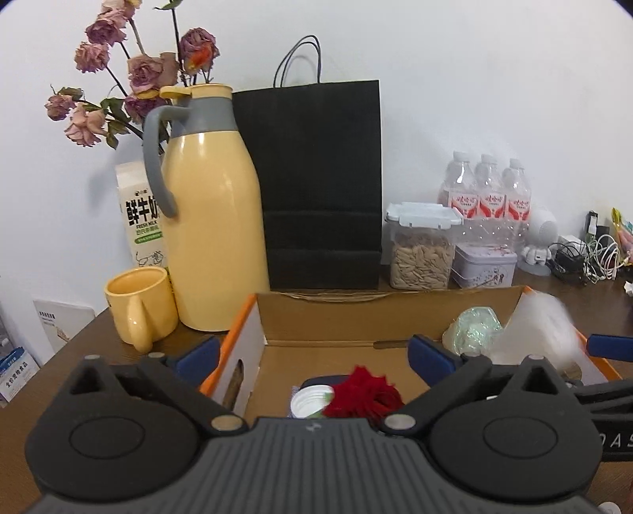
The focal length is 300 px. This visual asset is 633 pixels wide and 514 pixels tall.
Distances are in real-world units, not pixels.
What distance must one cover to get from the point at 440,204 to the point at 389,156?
0.441 feet

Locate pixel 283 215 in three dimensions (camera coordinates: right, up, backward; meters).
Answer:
(-0.050, 0.077, -0.462)

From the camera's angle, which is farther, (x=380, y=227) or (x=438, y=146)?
(x=438, y=146)

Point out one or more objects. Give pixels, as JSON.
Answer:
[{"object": "red flower", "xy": [365, 393]}]

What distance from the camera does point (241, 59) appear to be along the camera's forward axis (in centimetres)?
46.5

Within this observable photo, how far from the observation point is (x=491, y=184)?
19.10 inches

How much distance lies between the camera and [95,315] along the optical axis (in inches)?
28.90

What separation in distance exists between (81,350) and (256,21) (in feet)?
2.138

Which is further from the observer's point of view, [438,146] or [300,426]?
[438,146]

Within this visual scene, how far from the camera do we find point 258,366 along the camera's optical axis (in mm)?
303

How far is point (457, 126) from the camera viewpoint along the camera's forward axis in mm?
478

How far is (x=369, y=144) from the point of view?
40.2 cm

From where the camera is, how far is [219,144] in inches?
12.47

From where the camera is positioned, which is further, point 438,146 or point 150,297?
point 438,146

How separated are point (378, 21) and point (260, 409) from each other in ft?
2.113

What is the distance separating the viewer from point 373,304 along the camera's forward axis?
1.030 feet

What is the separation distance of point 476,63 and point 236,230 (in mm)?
553

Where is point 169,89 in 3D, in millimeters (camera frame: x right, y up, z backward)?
(-162, 195, -258)
